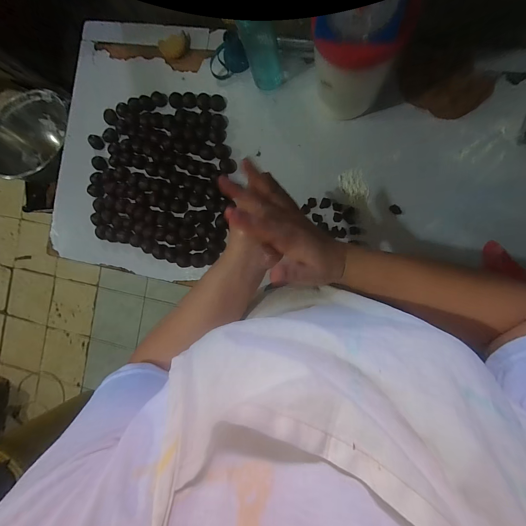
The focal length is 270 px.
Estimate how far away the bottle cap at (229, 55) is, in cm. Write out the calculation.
Endpoints: (226, 30), (226, 79)
Actual span ≈ 11.7 cm
Apparent span = 79 - 30 = 49 px
Distance = focal length × actual span / apparent span = 270 × 11.7 / 49 = 64.5 cm
